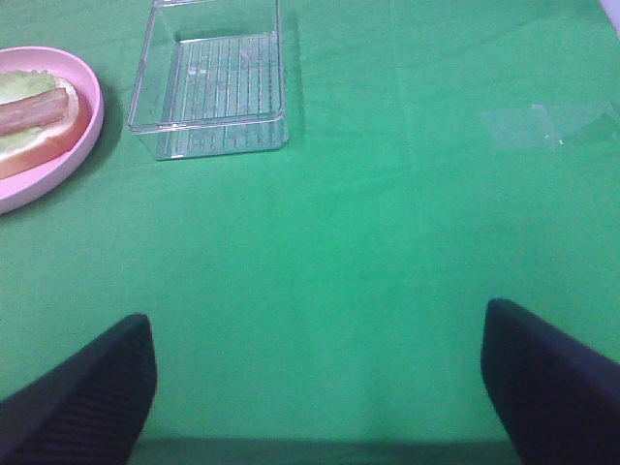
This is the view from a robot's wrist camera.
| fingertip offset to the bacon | Left by 23.7 cm, up by 0.3 cm, forward by 35.5 cm. |
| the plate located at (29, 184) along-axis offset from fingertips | 28.5 cm. |
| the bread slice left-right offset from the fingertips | Left by 22.1 cm. |
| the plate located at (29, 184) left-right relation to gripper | Left. |
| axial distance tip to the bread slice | 33.8 cm. |
